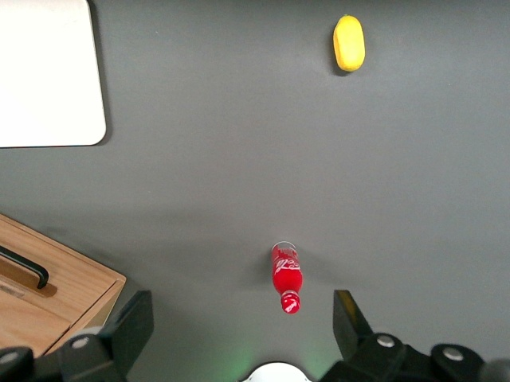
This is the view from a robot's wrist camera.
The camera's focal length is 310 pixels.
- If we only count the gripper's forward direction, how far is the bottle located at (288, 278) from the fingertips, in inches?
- 12.9 inches
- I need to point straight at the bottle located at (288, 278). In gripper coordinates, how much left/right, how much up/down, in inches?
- right: 2.2 inches / down: 5.1 inches
